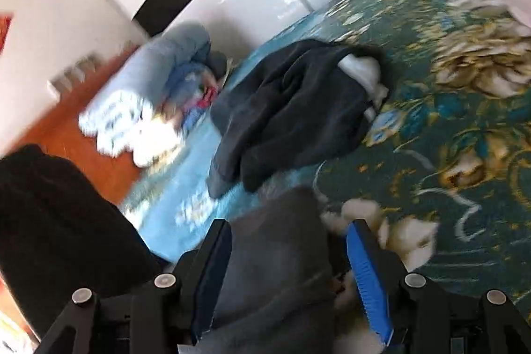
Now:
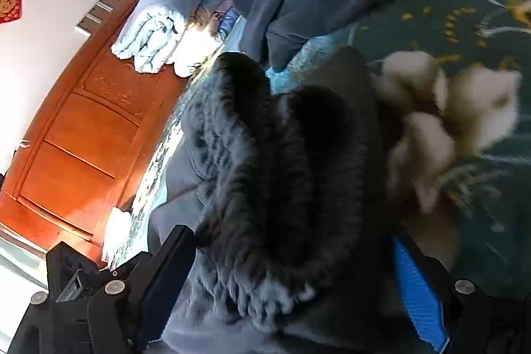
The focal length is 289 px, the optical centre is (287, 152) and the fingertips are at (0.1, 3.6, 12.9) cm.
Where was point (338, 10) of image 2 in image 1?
[307, 149]
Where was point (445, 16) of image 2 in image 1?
[393, 174]
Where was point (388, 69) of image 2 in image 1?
[345, 211]
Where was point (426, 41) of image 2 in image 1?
[377, 194]
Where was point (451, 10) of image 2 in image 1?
[397, 168]
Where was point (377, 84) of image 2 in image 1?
[335, 222]
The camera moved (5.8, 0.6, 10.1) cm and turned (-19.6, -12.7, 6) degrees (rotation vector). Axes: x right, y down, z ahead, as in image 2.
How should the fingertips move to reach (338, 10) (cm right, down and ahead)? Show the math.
In image 1: (307, 149)
Lens distortion: too large to triangulate
Estimated depth ≈ 24.4 cm
Right of the camera ≈ 4.8 cm
Down from the camera ≈ -13.3 cm
From the fingertips = (right, down, depth) - fingertips = (4.8, -13.3, 24.4) - (0.1, 3.6, 12.9) = (4.7, -16.9, 11.5) cm
Between the fingers? no
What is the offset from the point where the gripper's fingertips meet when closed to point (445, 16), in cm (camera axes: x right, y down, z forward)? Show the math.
In image 1: (393, 174)
Lens distortion: too large to triangulate
Estimated depth ≈ 13.1 cm
Right of the camera ≈ 8.9 cm
Down from the camera ≈ -7.6 cm
From the fingertips = (right, down, depth) - fingertips = (8.9, -7.6, 13.1) - (0.1, 3.6, 12.9) = (8.8, -11.2, 0.2) cm
Between the fingers? no
